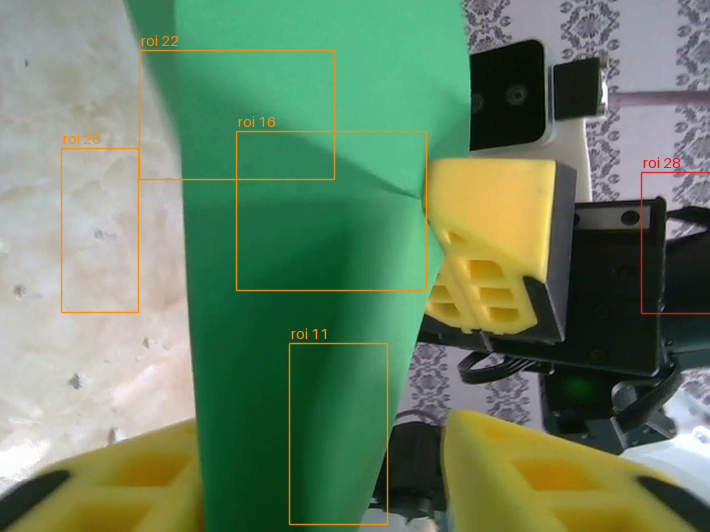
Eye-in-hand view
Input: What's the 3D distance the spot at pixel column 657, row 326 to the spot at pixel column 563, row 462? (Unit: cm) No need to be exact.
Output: 8
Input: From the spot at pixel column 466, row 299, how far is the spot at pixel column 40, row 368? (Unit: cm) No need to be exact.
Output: 20
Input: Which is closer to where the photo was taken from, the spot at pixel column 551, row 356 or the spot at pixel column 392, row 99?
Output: spot at pixel column 392, row 99
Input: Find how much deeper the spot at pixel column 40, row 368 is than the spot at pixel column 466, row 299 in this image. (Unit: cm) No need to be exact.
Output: 8
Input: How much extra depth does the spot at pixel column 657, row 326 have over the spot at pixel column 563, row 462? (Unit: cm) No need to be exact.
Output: 5
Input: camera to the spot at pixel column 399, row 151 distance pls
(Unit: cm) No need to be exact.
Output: 9
